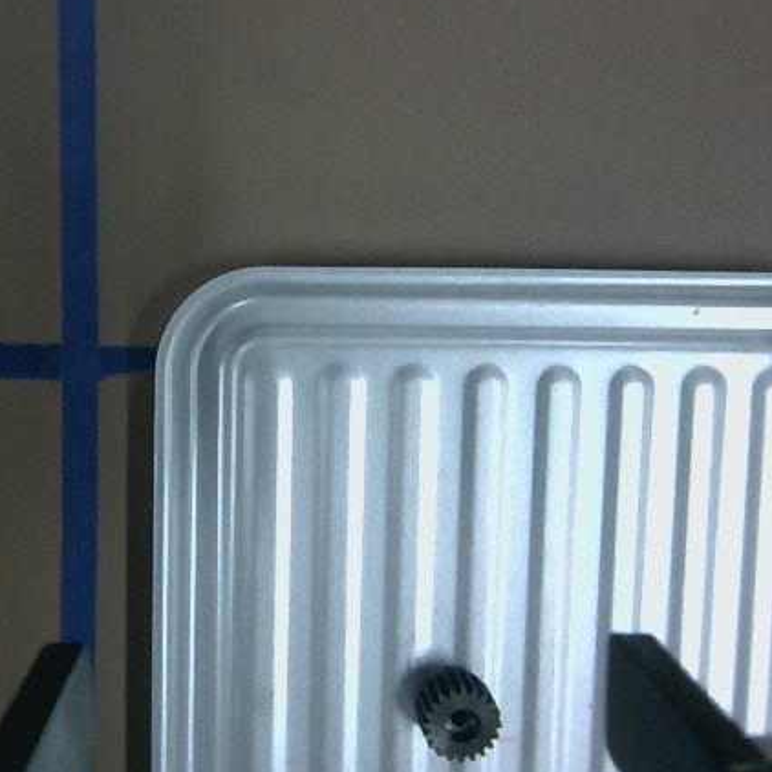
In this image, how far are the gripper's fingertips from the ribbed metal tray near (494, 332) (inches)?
4 inches
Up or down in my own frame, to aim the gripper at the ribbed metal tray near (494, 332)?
up
